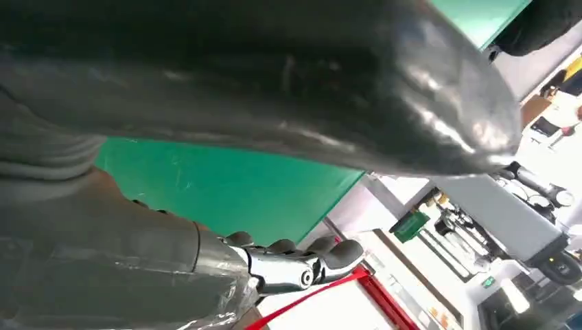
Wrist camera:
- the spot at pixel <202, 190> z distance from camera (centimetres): 43
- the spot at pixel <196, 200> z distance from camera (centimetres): 44
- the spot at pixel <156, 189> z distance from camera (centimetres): 37
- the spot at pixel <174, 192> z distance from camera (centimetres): 40
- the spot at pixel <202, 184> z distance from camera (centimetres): 42
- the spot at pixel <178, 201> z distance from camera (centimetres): 42
